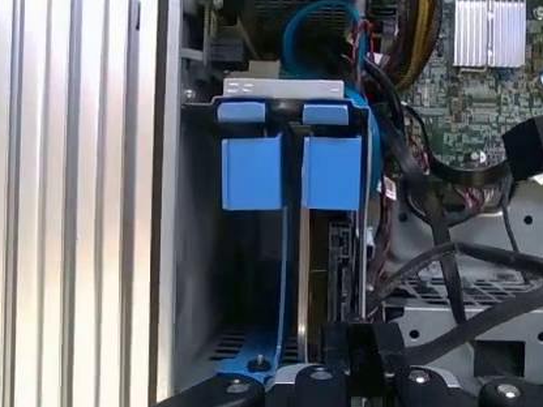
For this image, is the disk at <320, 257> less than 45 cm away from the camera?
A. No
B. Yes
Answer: B. Yes
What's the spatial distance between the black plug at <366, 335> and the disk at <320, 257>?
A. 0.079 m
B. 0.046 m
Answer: B. 0.046 m
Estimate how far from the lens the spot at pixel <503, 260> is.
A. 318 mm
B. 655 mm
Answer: A. 318 mm
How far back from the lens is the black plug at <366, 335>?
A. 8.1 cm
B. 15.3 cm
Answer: B. 15.3 cm
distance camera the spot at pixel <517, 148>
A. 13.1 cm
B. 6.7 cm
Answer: A. 13.1 cm
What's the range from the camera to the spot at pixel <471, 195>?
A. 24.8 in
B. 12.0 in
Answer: B. 12.0 in
